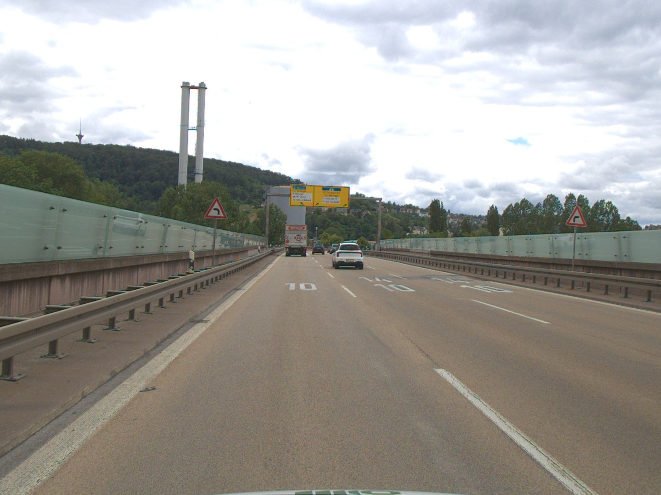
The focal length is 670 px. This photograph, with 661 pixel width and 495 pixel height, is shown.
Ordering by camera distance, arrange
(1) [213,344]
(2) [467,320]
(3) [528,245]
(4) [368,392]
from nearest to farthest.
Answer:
(4) [368,392] < (1) [213,344] < (2) [467,320] < (3) [528,245]

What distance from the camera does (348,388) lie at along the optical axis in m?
7.34

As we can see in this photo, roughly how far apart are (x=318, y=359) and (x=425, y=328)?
4094 mm

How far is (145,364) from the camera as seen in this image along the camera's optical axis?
8.52m

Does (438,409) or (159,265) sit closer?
(438,409)

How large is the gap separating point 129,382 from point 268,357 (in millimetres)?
2309

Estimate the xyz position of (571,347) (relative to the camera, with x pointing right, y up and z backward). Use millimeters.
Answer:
(3866, -1523, -10795)

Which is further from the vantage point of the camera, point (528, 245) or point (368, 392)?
point (528, 245)

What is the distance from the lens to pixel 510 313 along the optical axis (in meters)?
16.0

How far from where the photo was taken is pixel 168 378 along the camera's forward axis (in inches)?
303

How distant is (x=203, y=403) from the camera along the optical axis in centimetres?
647

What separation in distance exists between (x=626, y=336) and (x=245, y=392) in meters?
7.99

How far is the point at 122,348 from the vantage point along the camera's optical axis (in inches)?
362

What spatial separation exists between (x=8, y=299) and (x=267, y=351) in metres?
3.62

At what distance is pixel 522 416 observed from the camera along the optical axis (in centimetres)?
616

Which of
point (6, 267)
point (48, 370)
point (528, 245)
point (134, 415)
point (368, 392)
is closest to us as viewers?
point (134, 415)

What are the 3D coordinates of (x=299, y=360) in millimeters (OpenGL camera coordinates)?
(-424, -1458, -9050)

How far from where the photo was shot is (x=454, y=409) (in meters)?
6.49

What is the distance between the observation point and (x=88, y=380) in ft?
23.1

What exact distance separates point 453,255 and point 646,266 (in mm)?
26437

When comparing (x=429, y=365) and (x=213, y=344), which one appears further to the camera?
(x=213, y=344)

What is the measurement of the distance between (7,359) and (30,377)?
123 cm

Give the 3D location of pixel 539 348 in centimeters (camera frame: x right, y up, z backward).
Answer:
(328, -151, -1058)
